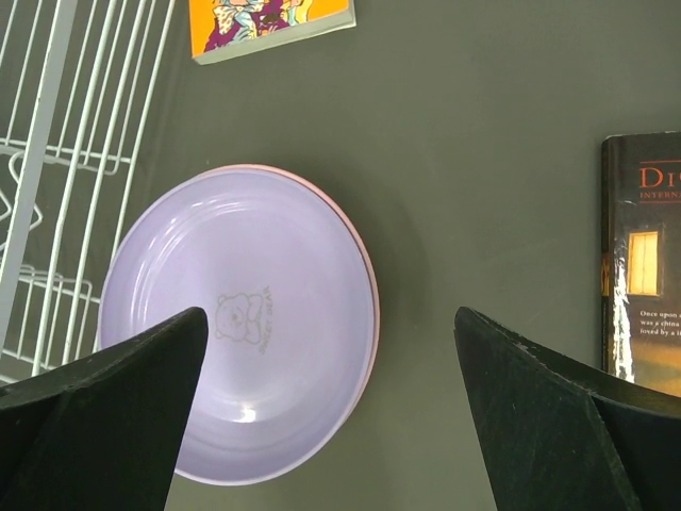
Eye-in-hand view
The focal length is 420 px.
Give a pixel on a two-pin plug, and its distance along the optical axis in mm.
no two-pin plug visible

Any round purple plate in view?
yes

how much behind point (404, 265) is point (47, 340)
around 73 mm

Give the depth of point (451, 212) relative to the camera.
around 275 mm

